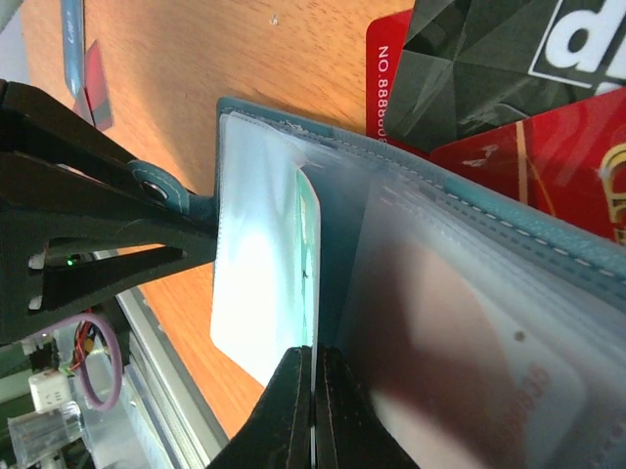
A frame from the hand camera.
> Give me the direct distance from point (423, 223) to point (176, 221). I need it in cm.
The estimated distance from point (176, 221) to point (423, 223) is 9.0 cm.
> Camera-to-point (422, 431) range in cm?
Measured from the camera, point (422, 431) is 8.7 cm away.
> For this photo, is point (139, 404) or point (423, 223) closer to the camera?
The nearer to the camera, of point (139, 404) and point (423, 223), is point (423, 223).
> What distance separates point (422, 431) from point (106, 307) in cm?
The distance separating point (422, 431) and point (106, 307) is roughly 30.9 cm.
> Guess how far point (106, 307) is from the lens. I need it in cm.
Looking through the camera, point (106, 307) is about 32.3 cm away.
